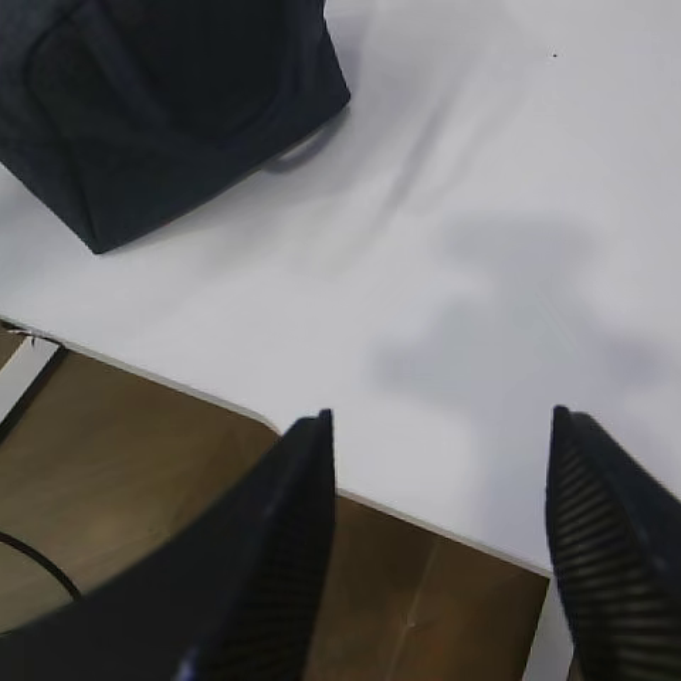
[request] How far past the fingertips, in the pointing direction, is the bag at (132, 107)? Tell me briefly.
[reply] 12.9 in along the approach axis.
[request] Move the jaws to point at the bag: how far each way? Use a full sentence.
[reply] Move 6.8 in left and 0.6 in up to align with the bag.
